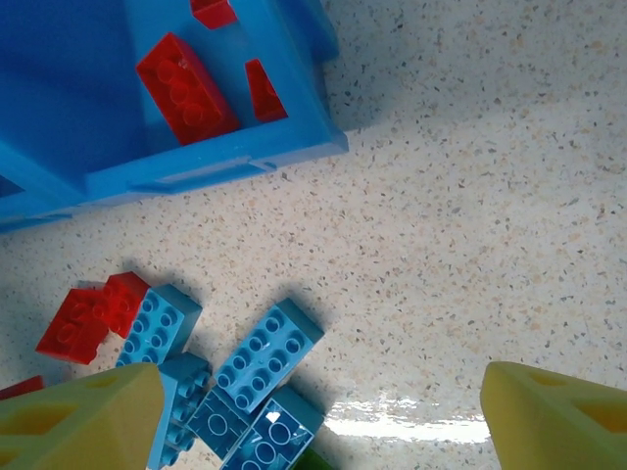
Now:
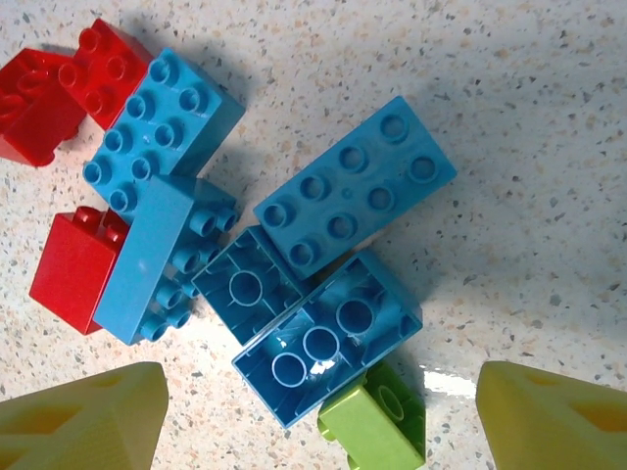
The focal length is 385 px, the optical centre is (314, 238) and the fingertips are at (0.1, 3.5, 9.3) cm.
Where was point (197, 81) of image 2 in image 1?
[169, 306]
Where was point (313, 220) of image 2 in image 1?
[244, 381]
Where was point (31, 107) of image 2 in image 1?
[81, 332]
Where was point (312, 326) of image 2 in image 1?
[258, 442]
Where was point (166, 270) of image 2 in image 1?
[171, 420]
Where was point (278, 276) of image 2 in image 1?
[234, 414]
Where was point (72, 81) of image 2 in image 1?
[101, 314]
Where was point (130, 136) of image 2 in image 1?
[138, 341]
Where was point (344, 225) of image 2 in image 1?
[260, 382]
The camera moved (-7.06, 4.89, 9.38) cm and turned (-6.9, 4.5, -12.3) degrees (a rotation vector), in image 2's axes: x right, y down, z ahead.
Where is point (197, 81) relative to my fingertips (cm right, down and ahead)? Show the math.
Same point in image 1: (169, 306)
Lens distortion: small
Corrected for the turn = (169, 306) rotated by (6.9, -4.5, 12.3) degrees = (128, 224)
Parallax in y = 224 - 81 = 143 px
Pixels from centre = 224 - 238 = -14 px
Depth = (focal length · move down - pixels from centre · move ahead) / parallax = (385 · 4.89 - (-14) · 9.38) / 143 = (1882.65 - (-131.32)) / 143 = 2013.97 / 143 = 14.1 cm
Right of the camera = (x - centre x) · depth / focal length = (197 - 314) · 14.1 / 385 = -4.3 cm
Down from the camera = (y - centre y) · depth / focal length = (81 - 238) · 14.1 / 385 = -5.7 cm
Offset = (right, down, depth) - fingertips = (-4.3, -5.7, 14.1) - (0.1, 3.5, 9.3) = (-4.4, -9.2, 4.8) cm
Is that point where the fingertips would close? no
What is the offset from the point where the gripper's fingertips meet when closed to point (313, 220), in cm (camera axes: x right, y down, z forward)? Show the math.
Same point in image 1: (244, 381)
Lens distortion: small
Corrected for the turn = (244, 381) rotated by (6.9, -4.5, 12.3) degrees = (192, 312)
Parallax in x = 192 - 313 = -121 px
Pixels from centre = 192 - 314 = -122 px
Depth = (focal length · move right - pixels from centre · move ahead) / parallax = (385 · (-7.06) - (-122) · 9.38) / (-121) = (-2718.1 - (-1144.36)) / (-121) = -1573.74 / (-121) = 13.0 cm
Right of the camera = (x - centre x) · depth / focal length = (313 - 314) · 13.0 / 385 = 0.0 cm
Down from the camera = (y - centre y) · depth / focal length = (220 - 238) · 13.0 / 385 = -0.6 cm
Offset = (right, down, depth) - fingertips = (0.0, -0.6, 13.0) - (0.1, 3.5, 9.3) = (-0.1, -4.1, 3.7) cm
Is that point where the fingertips would close? no
